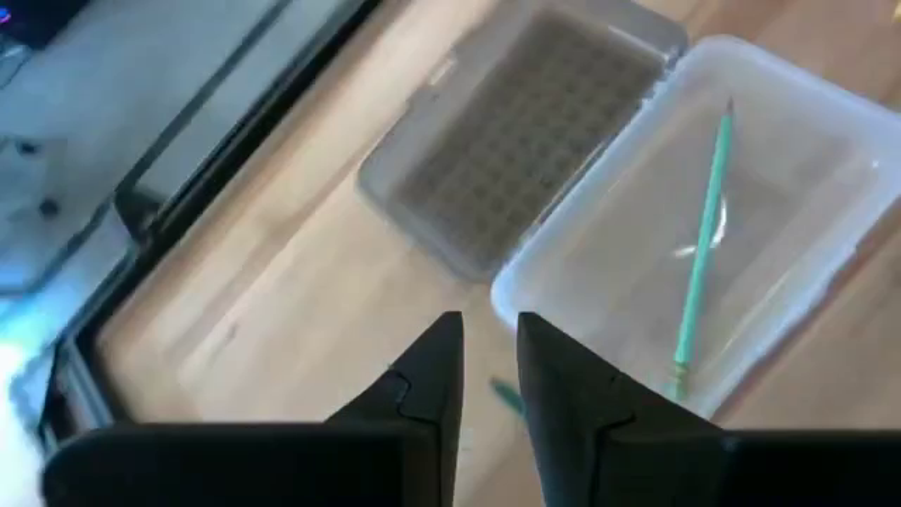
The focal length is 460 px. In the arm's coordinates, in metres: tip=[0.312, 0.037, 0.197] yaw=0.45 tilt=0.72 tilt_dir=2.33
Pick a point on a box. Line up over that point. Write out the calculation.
Box: pixel (789, 127)
Going straight down, the gripper lands at: (552, 385)
Error right in the image ≈ 0.157 m
Error up in the image ≈ 0.151 m
Image right, in the arm's axes = (cos(yaw), sin(yaw)) = (cos(0.45), sin(0.45)) = (0.900, 0.435)
Image up, in the arm's axes = (-sin(yaw), cos(yaw)) = (-0.435, 0.900)
Move = error right × image right + error up × image up = 0.157 × (0.900, 0.435) + 0.151 × (-0.435, 0.900) = (0.076, 0.204) m
Goal = tip + move = (0.312, 0.037) + (0.076, 0.204) = (0.388, 0.241) m
Length of the move = √(0.076² + 0.204²) = 0.218 m
Lined up already (within 0.02 m)? 0.218 ≥ 0.02, so no
